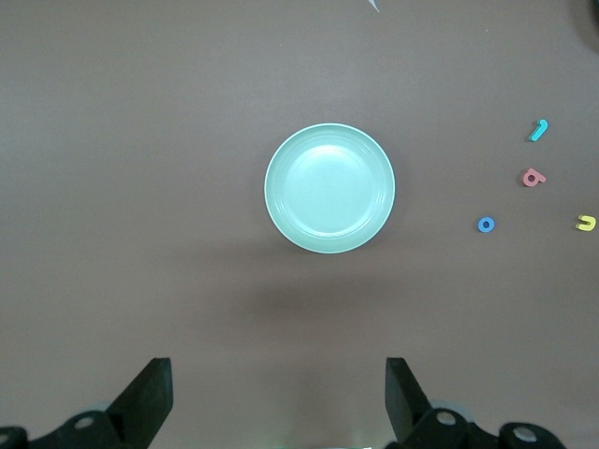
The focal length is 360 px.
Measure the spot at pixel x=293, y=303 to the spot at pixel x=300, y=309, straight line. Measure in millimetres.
16 mm.

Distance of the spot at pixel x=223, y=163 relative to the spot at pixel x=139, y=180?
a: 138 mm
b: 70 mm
a

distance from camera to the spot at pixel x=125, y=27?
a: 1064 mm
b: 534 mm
b

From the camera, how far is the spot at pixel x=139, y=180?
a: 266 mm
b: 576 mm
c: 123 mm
b

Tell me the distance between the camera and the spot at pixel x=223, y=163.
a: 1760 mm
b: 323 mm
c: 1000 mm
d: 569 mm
d

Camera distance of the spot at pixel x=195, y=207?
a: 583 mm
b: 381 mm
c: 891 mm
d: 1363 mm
a

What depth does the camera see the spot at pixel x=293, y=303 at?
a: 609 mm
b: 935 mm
a

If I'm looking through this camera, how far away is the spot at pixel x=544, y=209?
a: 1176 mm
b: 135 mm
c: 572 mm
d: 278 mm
c

